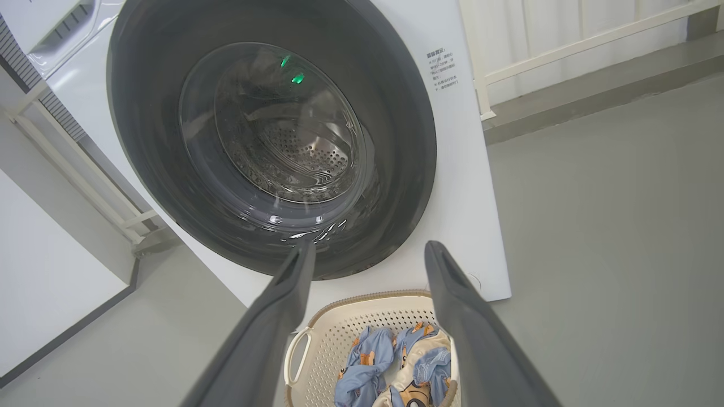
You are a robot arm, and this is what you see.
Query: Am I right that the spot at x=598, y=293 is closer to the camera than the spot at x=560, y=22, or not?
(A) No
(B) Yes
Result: B
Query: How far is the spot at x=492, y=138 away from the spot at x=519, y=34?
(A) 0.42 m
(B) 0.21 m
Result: A
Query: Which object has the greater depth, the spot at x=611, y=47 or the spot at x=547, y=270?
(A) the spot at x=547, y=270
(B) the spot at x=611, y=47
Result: B
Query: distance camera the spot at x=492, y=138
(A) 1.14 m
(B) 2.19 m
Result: A
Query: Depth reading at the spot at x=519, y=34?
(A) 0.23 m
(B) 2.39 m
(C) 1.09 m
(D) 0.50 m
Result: C
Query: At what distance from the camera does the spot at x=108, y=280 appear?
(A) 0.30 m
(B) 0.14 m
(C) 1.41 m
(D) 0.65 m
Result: C
